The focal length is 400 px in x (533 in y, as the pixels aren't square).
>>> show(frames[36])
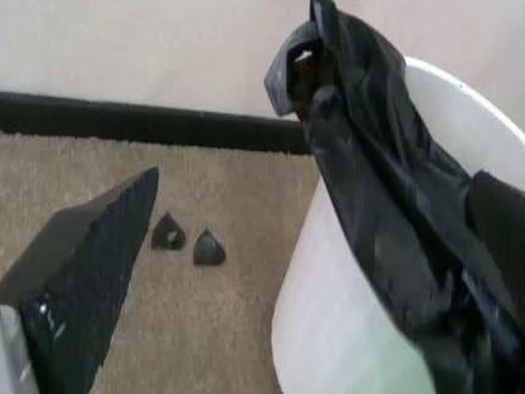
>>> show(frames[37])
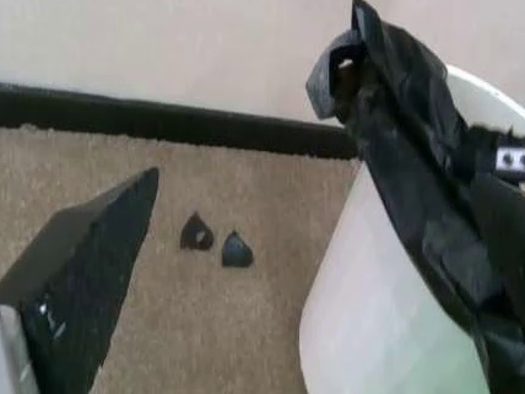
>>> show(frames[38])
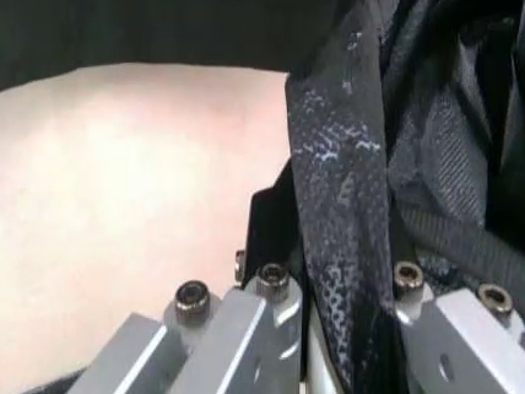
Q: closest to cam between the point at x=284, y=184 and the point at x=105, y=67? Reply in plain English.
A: The point at x=284, y=184.
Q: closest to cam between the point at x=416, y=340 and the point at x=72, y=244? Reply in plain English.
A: The nearer one is the point at x=416, y=340.
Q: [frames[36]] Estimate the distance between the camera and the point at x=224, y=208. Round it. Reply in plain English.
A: Roughly 61 cm.
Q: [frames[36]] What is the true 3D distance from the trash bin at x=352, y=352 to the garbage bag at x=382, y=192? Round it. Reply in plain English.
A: I get 13 cm.
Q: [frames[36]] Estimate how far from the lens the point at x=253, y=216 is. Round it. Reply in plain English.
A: Looks like 62 cm.
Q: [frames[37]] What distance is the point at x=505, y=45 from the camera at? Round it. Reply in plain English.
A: It's about 67 cm away.
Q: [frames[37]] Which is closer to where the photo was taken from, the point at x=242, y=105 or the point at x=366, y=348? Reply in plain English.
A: That's the point at x=366, y=348.
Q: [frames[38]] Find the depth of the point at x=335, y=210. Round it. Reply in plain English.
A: I'd say 10 cm.
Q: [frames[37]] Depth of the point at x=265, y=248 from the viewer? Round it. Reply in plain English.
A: Approximately 58 cm.
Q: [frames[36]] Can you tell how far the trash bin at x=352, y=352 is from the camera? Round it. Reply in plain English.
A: It's about 36 cm away.
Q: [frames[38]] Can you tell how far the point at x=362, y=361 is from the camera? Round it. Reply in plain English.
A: That's 9 cm.
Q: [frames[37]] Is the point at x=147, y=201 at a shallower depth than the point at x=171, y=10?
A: Yep
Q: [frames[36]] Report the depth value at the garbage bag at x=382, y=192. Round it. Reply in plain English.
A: I'd say 29 cm.
